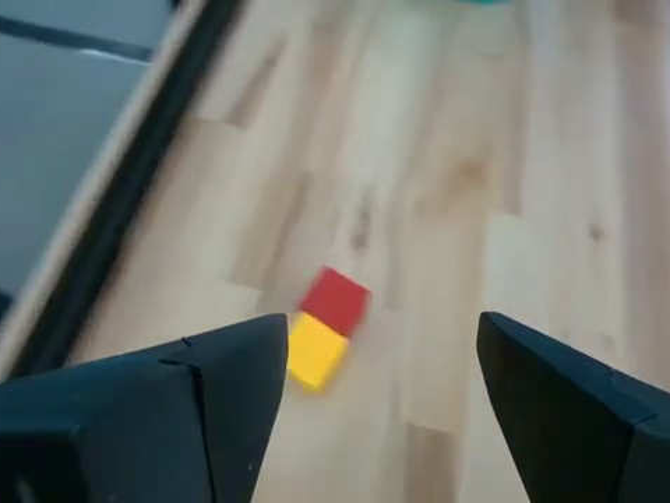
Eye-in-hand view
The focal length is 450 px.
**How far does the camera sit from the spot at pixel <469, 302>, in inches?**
about 11.1 inches

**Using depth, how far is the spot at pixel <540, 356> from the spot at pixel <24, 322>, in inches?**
about 11.0 inches

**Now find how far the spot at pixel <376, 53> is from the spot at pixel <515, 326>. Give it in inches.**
about 12.9 inches

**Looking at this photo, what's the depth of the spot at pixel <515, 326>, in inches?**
about 3.7 inches

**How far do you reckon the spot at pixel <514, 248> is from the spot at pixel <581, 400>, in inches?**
about 9.8 inches

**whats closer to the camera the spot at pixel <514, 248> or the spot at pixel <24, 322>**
the spot at pixel <24, 322>

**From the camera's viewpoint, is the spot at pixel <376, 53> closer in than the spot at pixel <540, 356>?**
no

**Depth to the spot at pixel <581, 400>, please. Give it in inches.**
about 2.6 inches

